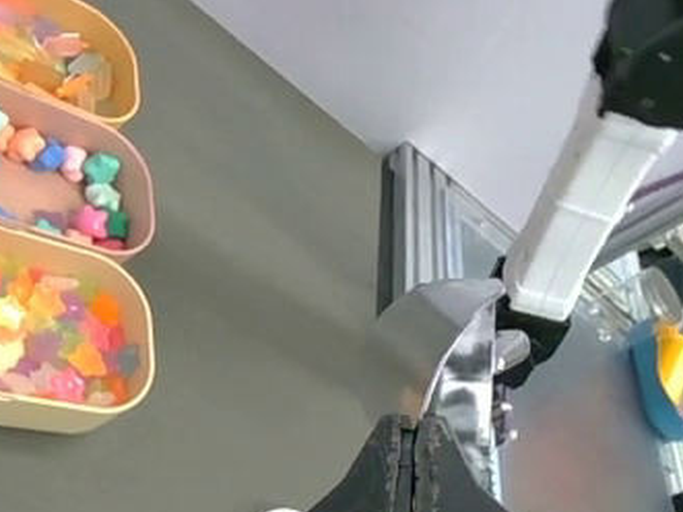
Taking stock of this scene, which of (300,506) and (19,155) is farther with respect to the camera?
(300,506)

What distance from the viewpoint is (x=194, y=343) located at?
572 mm

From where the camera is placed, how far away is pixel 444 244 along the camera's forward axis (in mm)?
899

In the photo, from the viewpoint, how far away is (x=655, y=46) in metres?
0.479

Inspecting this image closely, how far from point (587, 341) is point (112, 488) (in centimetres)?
73.9

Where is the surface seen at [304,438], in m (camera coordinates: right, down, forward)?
(-0.027, 0.137, 0.600)

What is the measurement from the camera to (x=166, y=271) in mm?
586

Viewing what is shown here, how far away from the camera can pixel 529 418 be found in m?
0.845

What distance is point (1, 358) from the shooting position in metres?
0.452

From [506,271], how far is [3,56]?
39.9 cm

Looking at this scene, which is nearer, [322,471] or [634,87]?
[634,87]

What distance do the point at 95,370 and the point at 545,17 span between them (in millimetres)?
588

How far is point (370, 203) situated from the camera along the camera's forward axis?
0.842m

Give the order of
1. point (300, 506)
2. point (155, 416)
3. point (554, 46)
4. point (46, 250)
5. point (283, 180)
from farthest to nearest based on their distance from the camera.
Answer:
1. point (554, 46)
2. point (283, 180)
3. point (300, 506)
4. point (155, 416)
5. point (46, 250)

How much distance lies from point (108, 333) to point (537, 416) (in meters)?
0.525

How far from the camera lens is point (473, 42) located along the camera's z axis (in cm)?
85.8

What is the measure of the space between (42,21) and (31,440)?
300 mm

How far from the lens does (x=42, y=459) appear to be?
449mm

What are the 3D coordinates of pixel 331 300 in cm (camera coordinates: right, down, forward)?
(-0.8, 4.0, 71.2)

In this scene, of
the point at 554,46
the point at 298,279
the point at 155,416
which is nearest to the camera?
the point at 155,416

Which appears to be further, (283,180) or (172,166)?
(283,180)

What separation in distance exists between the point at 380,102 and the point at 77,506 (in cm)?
59.5

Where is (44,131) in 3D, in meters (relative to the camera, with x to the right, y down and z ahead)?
(-0.189, -0.079, 0.541)
